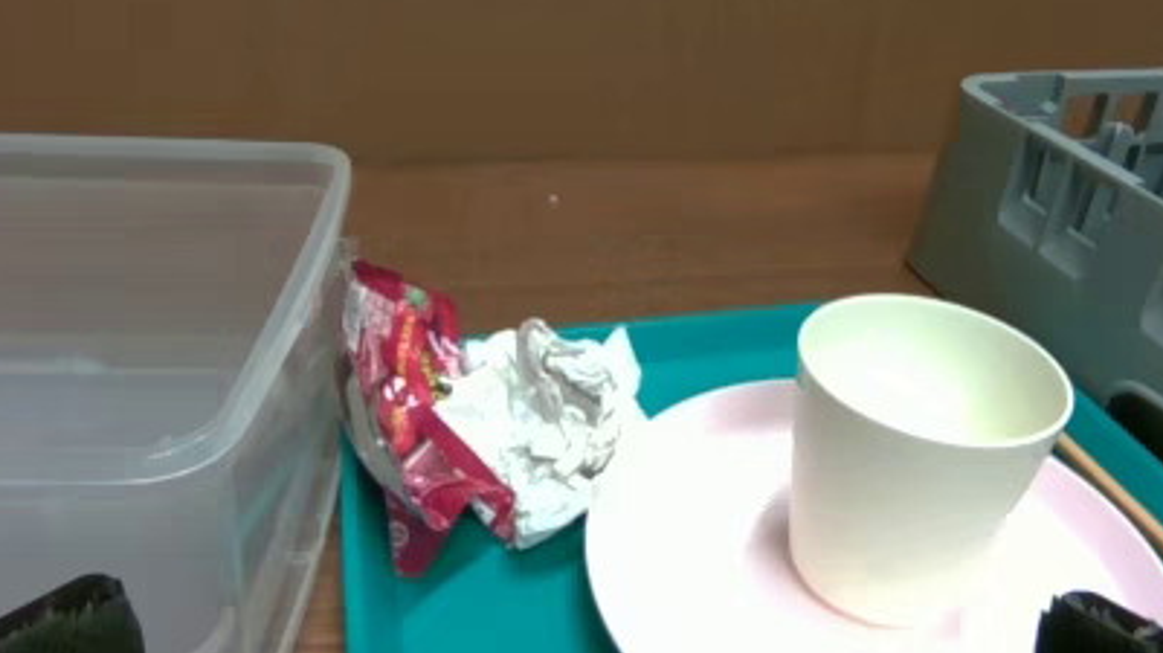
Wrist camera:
Quick check: is the cup less than 2 inches wide? Reply YES or NO. -> NO
Assuming the camera doesn't move, which way should the cup be pushed sideways so it sits in the horizontal centre of the image? -> left
